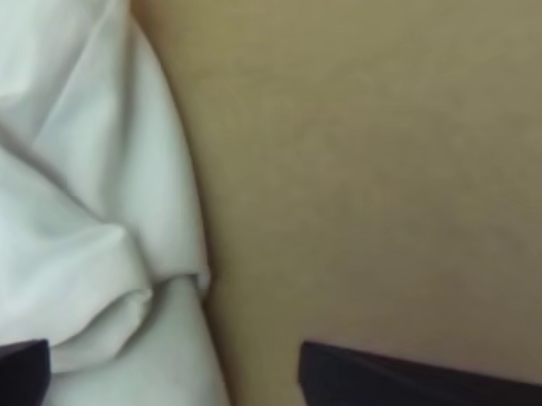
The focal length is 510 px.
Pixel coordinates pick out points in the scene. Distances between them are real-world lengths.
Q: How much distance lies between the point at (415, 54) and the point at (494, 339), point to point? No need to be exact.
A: The distance is about 4 inches.
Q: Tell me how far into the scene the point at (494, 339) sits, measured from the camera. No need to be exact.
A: Maybe 6 inches.
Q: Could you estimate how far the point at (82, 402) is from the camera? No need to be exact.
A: 7 inches, roughly.
